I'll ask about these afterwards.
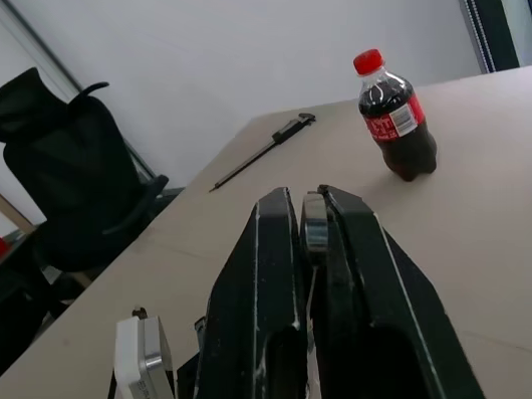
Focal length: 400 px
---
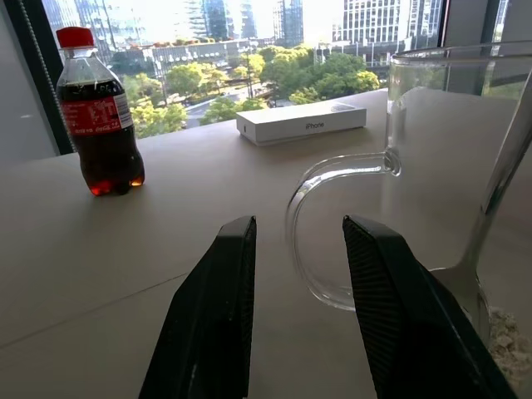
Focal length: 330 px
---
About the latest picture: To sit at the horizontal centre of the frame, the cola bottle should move right.
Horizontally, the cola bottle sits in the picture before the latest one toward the right.
